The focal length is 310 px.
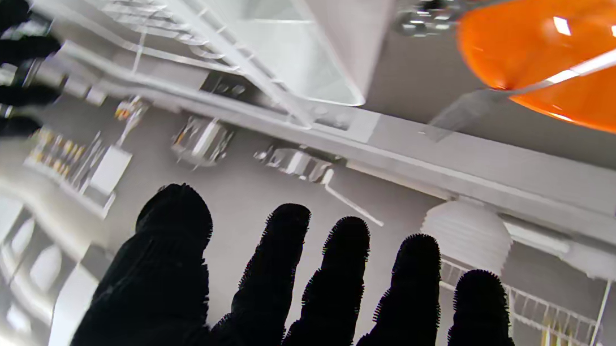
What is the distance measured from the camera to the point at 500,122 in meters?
0.376

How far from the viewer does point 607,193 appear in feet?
1.232

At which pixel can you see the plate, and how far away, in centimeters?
(586,53), 17.8 centimeters

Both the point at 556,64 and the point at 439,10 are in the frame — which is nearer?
the point at 439,10

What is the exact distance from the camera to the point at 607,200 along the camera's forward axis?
374mm

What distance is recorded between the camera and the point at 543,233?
1.269ft

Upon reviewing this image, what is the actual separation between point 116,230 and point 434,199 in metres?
0.597

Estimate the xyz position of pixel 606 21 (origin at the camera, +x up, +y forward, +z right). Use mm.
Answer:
(80, 167, 158)

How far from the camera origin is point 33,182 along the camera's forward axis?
775 millimetres

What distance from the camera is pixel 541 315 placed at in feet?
1.256

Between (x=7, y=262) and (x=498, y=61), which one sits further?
(x=7, y=262)

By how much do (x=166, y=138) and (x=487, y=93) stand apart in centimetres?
61.5

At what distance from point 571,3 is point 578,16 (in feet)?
0.036

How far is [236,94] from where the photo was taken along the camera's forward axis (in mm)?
630

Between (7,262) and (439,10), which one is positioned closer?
(439,10)

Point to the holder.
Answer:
(297, 41)

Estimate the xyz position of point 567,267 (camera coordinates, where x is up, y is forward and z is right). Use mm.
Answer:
(-116, 381, 321)

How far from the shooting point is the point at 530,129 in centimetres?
36.1

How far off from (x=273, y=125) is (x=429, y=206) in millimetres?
299
